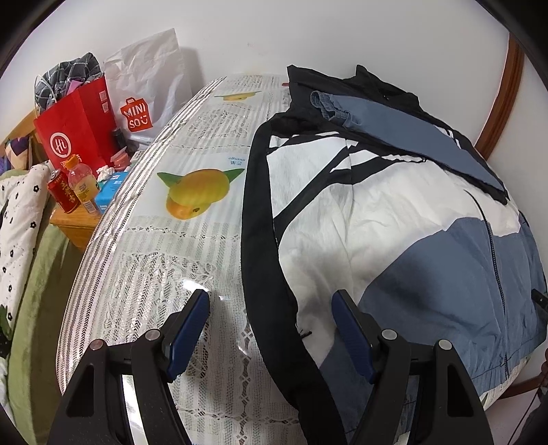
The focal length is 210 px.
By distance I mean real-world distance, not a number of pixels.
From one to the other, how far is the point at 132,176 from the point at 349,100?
1.073 ft

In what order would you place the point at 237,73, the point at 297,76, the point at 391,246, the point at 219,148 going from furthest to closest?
the point at 237,73 → the point at 297,76 → the point at 219,148 → the point at 391,246

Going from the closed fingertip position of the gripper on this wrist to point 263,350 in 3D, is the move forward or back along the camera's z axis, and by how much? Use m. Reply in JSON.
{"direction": "back", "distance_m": 0.030}

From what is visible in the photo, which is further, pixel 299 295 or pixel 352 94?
pixel 352 94

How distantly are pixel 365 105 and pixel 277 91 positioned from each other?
0.546 ft

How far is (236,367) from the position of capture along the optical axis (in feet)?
0.327

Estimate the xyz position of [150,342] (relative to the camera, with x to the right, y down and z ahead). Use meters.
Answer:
(-0.047, 0.041, 0.065)

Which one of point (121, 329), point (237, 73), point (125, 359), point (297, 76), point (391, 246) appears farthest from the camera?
point (237, 73)

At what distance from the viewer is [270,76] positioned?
0.405 meters

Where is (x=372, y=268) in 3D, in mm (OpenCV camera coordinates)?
(73, 22, 138)

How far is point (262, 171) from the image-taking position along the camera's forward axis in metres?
0.165

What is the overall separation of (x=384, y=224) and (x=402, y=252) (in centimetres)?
3.2

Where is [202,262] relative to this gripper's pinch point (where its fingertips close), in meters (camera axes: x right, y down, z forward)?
(-0.044, -0.018, 0.002)

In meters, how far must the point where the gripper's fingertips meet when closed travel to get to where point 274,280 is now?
0.023

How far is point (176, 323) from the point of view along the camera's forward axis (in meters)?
0.079

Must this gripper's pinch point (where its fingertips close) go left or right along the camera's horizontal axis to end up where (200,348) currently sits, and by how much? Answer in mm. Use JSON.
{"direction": "left", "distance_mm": 39}

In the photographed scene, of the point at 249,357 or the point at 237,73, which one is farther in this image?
the point at 237,73

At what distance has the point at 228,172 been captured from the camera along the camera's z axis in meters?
0.185

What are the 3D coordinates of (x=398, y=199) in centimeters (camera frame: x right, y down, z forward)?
(12.7, -3.7, 17.9)

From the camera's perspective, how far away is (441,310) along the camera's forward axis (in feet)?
0.342

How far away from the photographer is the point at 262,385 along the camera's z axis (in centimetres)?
9.4

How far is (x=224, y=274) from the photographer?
13.0cm

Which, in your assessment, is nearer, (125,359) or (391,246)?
(125,359)

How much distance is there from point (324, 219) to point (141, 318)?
0.134 meters

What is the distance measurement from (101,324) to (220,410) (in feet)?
0.310

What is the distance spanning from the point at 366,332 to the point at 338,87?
0.428 m

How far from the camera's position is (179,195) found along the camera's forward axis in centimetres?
16.5
